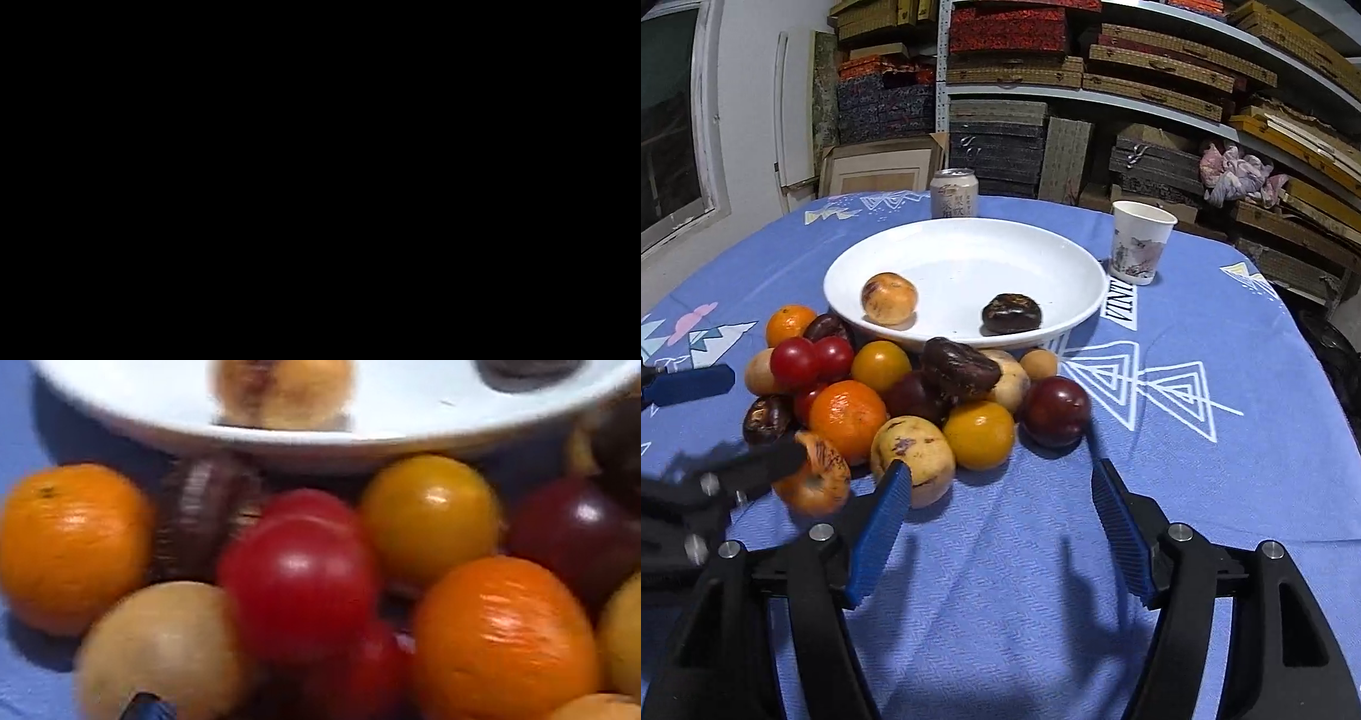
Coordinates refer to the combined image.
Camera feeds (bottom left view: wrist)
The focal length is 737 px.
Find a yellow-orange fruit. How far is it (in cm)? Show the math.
Position in the image: (284, 370)
Opposite edges: (213, 367), (354, 377)
Size in pixels = sqrt((354 - 213)**2 + (377 - 367)**2) = 141 px
Physical size ~ 4.3 cm
Distance = focal length * physical size / size in pixels = 737 * 4.3 / 141 = 22.5 cm
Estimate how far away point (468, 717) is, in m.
0.147
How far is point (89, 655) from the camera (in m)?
0.141
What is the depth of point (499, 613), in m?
0.152
